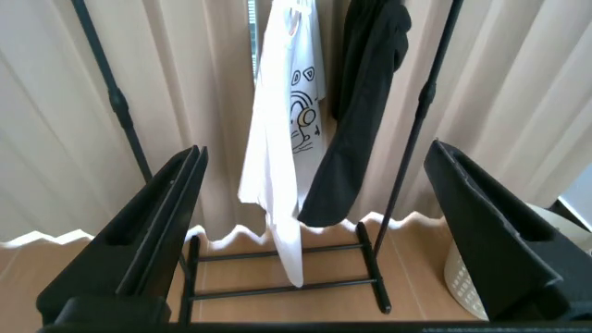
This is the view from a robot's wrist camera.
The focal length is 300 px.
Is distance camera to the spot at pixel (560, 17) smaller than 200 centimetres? Yes
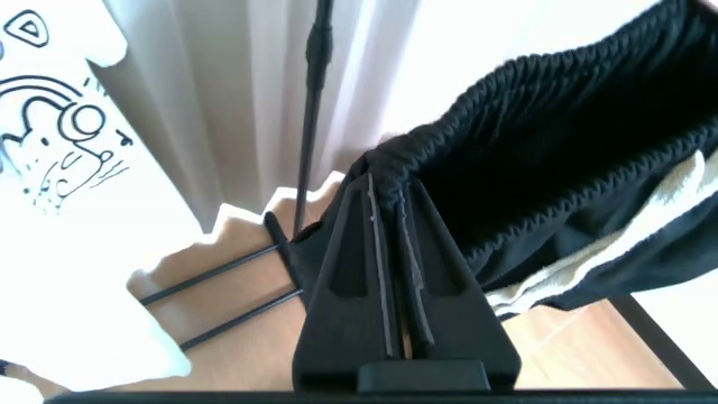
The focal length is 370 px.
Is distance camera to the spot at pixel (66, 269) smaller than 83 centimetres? Yes
